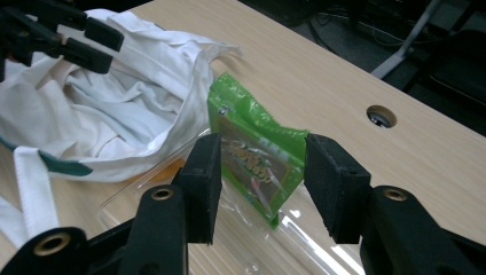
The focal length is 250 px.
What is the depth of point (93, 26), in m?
0.27
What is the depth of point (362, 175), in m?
0.07
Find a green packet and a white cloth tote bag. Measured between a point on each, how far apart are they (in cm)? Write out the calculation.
Green packet: pixel (261, 146), depth ≈ 20.2 cm
White cloth tote bag: pixel (93, 126), depth ≈ 35.5 cm
Gap in the image plane ≈ 23.0 cm
Depth gap = 35.5 - 20.2 = 15.3 cm
Straight-line distance = √(gap in the image plane² + depth gap²) = √(23.0² + 15.3²) = 27.6 cm
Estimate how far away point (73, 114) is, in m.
0.36
